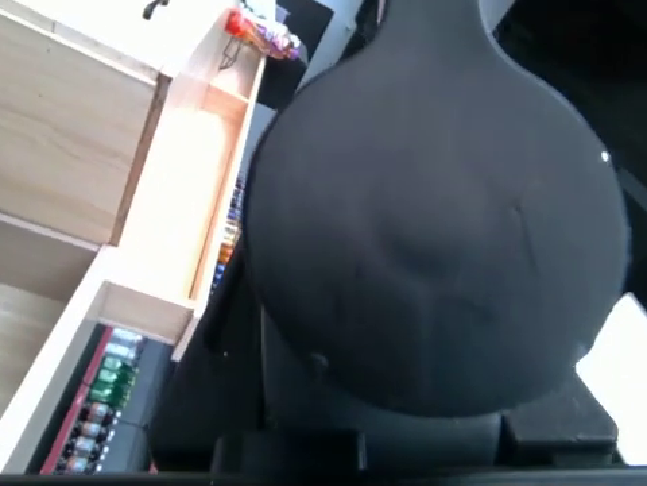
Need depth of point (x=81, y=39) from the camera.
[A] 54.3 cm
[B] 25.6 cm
[A]
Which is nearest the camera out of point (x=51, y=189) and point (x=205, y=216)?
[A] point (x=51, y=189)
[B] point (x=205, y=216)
[A]
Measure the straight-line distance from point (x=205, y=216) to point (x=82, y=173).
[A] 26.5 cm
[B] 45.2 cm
[B]
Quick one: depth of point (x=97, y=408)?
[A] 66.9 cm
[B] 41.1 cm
[A]
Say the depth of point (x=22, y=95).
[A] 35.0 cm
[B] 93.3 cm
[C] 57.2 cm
[C]
